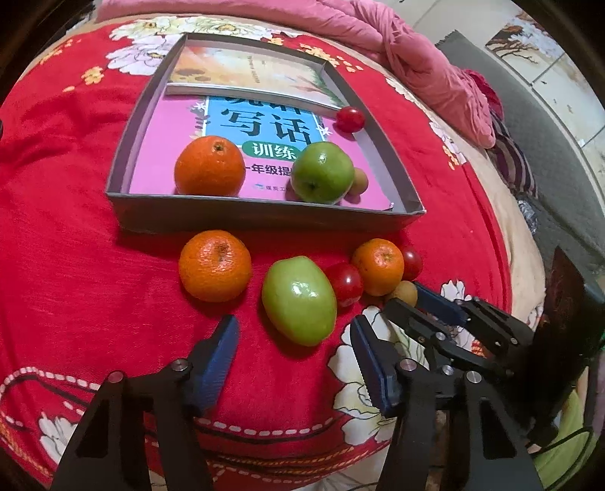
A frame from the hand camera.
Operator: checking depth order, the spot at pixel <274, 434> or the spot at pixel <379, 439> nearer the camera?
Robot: the spot at pixel <274, 434>
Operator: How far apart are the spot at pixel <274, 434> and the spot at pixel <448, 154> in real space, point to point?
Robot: ~48.5 centimeters
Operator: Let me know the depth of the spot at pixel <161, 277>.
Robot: ~11.0 centimeters
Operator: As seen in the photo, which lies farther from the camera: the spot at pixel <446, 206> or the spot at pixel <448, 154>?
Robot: the spot at pixel <448, 154>
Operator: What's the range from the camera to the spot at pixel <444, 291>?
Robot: ~19.5 centimeters
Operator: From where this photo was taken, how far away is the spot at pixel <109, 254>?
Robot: ~9.8 centimeters
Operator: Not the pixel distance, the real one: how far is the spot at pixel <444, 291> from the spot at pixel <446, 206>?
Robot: ~13.9 centimeters
